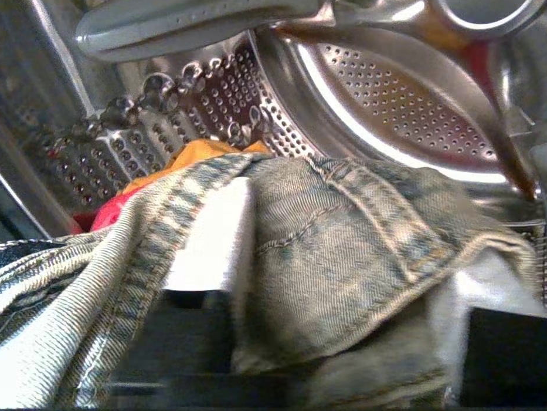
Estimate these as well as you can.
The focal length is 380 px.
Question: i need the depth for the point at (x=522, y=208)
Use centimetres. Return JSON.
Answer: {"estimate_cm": 43.5}

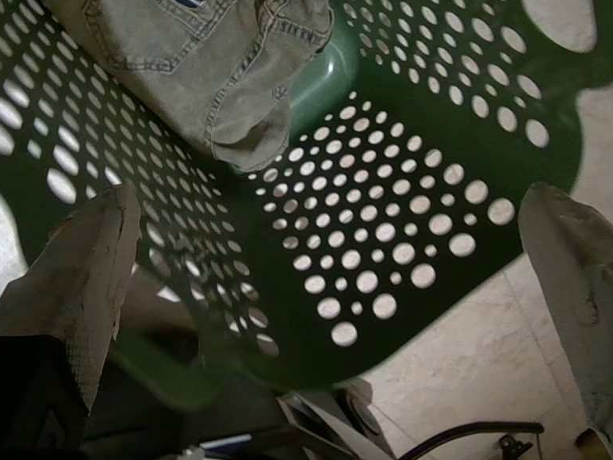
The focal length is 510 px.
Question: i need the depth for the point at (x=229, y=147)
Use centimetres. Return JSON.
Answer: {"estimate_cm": 55.6}

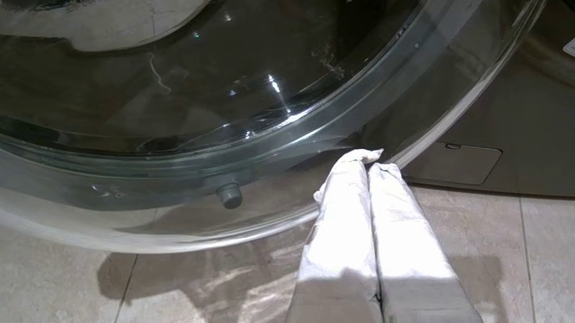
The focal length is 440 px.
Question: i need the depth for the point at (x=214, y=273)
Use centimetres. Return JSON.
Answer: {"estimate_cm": 75.9}

